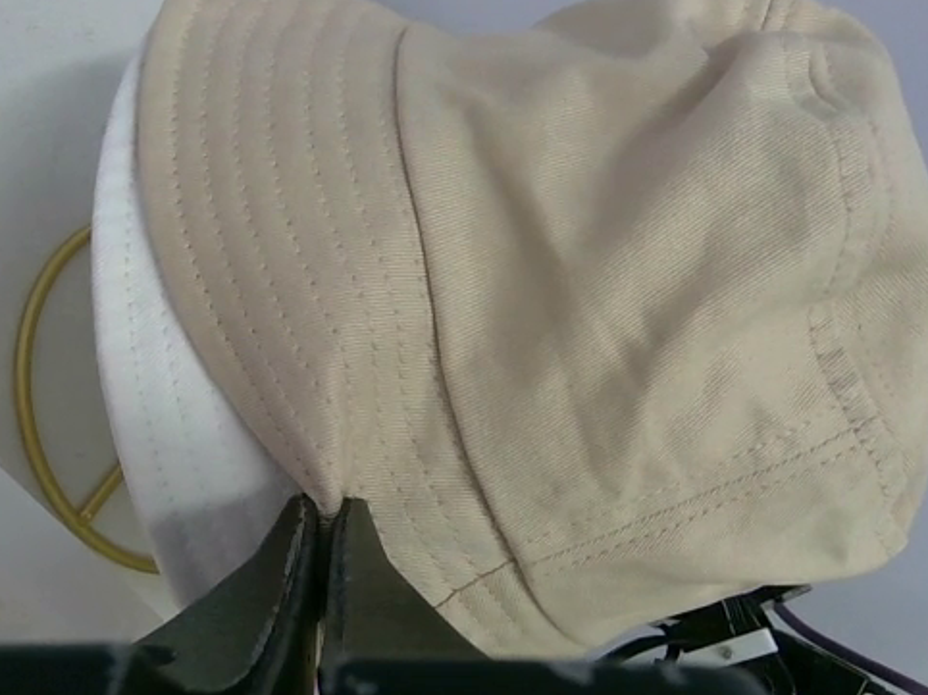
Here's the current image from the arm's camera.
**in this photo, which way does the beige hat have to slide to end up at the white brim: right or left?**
left

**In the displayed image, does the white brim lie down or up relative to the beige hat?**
down

